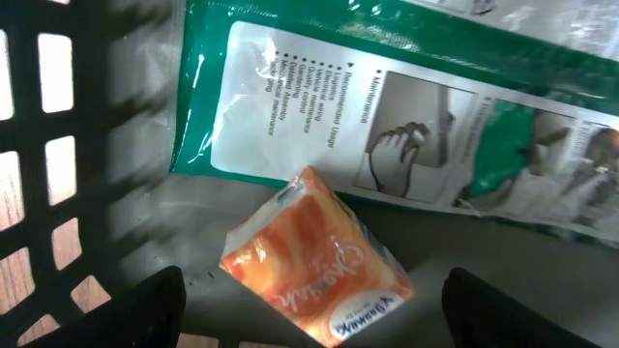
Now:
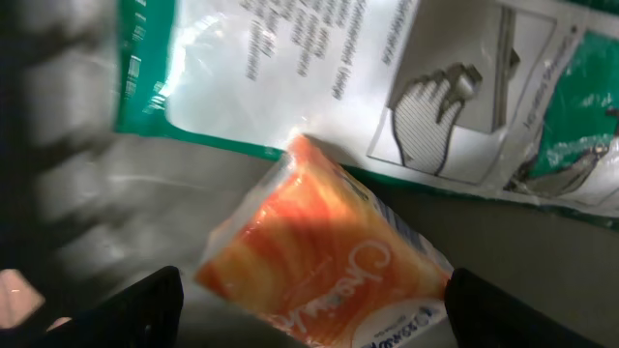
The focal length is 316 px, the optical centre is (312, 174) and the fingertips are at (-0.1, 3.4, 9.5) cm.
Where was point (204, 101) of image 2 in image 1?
[236, 151]
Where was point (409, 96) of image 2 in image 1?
[380, 144]
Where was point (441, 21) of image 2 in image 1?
[399, 95]
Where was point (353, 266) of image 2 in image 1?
[338, 262]
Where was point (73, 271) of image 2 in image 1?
[130, 277]
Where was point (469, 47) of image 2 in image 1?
[419, 111]
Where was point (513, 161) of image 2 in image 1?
[456, 186]
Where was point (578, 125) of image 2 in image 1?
[499, 159]
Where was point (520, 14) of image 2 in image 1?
[451, 89]
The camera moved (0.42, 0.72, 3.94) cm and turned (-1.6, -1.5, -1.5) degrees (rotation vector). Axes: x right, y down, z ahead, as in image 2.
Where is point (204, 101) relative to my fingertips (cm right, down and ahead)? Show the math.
Match in image 1: (236, 151)
Lens distortion: small
With the camera's turn undone = (236, 151) rotated by (1.6, 1.5, 1.5) degrees = (245, 140)
Shift in x = 245 - 204 = 41 px
Pixels from centre = 245 - 312 = -67 px
Depth = (focal length * move right - pixels from centre * move ahead) / shift = (316 * 0.42 - (-67) * 3.94) / 41 = (132.72 - (-263.98)) / 41 = 396.7 / 41 = 9.7 cm
Right of the camera = (x - centre x) * depth / focal length = (204 - 312) * 9.7 / 316 = -3.3 cm
Down from the camera = (y - centre y) * depth / focal length = (101 - 174) * 9.7 / 316 = -2.2 cm
Offset = (right, down, depth) - fingertips = (-3.3, -2.2, 9.7) - (-0.1, 3.4, 9.5) = (-3.2, -5.6, 0.2) cm
Between the fingers? no
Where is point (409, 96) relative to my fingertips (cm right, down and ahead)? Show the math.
Match in image 1: (380, 144)
Lens distortion: small
With the camera's turn undone = (380, 144) rotated by (1.6, 1.5, 1.5) degrees = (390, 137)
Shift in y = 137 - 96 = 41 px
Pixels from centre = 137 - 174 = -37 px
Depth = (focal length * move down - pixels from centre * move ahead) / shift = (316 * 0.72 - (-37) * 3.94) / 41 = (227.52 - (-145.78)) / 41 = 373.3 / 41 = 9.1 cm
Right of the camera = (x - centre x) * depth / focal length = (409 - 312) * 9.1 / 316 = 2.8 cm
Down from the camera = (y - centre y) * depth / focal length = (96 - 174) * 9.1 / 316 = -2.2 cm
Offset = (right, down, depth) - fingertips = (2.8, -2.2, 9.1) - (-0.1, 3.4, 9.5) = (2.9, -5.6, -0.4) cm
Between the fingers? no
